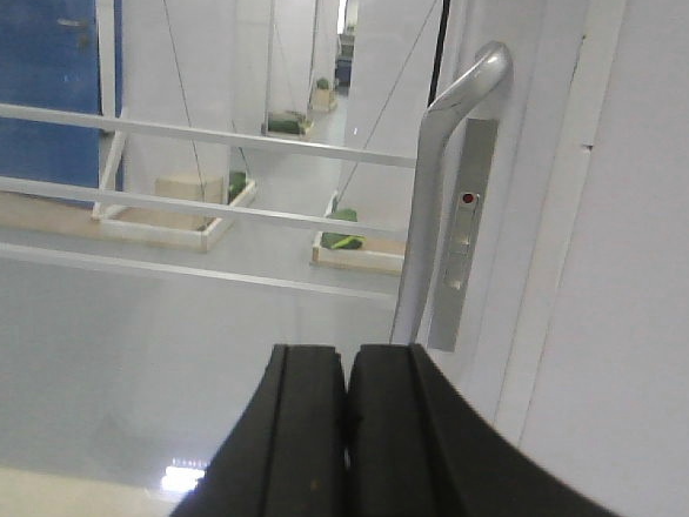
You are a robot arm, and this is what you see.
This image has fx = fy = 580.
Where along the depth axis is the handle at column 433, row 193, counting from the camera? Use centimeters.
47.0
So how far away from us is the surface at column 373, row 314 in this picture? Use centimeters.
57.3
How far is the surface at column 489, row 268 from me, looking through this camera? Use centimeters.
51.9
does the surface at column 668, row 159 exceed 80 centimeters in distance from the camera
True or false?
false
